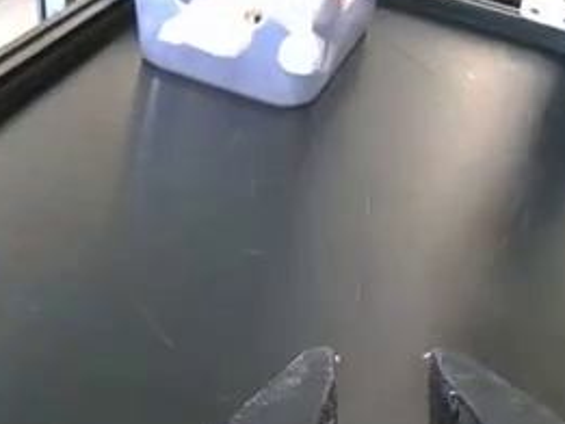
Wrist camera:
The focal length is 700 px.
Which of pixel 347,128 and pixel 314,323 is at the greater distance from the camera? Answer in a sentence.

I think pixel 347,128.

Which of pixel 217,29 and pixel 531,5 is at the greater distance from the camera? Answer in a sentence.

I think pixel 531,5.

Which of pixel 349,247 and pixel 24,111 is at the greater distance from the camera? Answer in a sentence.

I think pixel 24,111.

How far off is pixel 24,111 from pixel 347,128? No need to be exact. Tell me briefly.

8in

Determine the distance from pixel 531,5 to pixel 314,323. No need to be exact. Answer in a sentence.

They're about 17in apart.

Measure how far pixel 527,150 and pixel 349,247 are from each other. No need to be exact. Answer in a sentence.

I'd say 7in.

